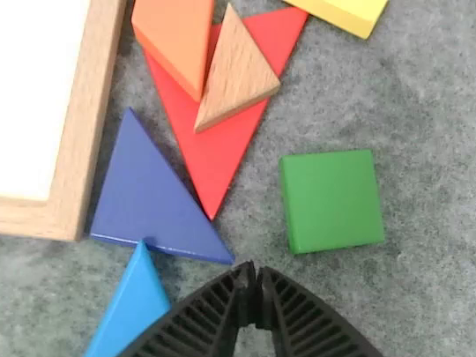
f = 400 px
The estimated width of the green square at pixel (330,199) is 3 centimetres.
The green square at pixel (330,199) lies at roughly 14 centimetres from the camera.
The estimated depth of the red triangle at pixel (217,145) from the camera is 14 centimetres.
